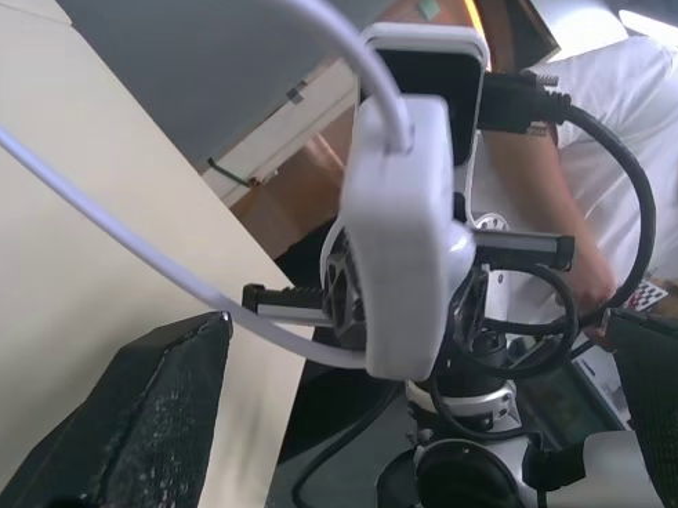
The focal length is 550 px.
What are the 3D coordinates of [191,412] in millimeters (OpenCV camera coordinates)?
(-22, 24, 82)

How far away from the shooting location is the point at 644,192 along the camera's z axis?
0.206 m

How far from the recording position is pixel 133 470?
62 mm

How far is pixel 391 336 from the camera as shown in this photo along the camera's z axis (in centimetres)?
9.1

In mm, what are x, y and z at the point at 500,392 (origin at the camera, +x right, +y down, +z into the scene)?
(98, 84, 321)

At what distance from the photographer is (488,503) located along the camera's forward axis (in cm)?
34.1

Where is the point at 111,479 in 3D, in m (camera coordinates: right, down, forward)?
(-0.024, 0.024, 0.057)

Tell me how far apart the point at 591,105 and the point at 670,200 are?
21.7 centimetres

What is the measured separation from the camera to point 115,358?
0.245 ft

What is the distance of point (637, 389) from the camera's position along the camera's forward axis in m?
0.089

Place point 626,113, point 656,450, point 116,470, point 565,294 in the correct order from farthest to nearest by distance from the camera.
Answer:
point 626,113
point 565,294
point 656,450
point 116,470

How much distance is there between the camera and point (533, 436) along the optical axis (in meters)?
0.347

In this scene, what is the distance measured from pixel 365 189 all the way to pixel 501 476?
0.318 m

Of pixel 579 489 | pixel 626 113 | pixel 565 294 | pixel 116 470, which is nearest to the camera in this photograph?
pixel 116 470

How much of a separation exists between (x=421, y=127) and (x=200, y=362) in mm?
50

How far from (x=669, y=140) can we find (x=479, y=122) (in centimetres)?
87.7

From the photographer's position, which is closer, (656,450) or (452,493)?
(656,450)

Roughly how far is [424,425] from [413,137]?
1.021 ft

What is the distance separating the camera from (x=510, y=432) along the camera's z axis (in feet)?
1.105

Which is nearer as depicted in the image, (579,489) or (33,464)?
(33,464)

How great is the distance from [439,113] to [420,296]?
0.091ft

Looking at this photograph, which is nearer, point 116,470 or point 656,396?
point 116,470

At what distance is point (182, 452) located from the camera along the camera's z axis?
77 millimetres
